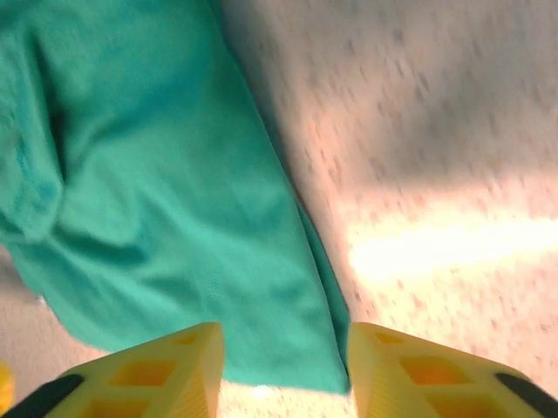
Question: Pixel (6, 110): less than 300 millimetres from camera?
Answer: yes

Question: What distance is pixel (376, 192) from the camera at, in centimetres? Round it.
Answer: Somewhere near 12 centimetres.

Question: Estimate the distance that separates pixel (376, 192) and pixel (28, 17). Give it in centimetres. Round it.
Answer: About 14 centimetres.

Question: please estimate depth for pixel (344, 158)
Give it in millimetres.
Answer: About 116 millimetres from the camera.

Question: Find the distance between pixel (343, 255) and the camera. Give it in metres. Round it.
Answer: About 0.14 metres.

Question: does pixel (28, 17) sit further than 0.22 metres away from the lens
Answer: no

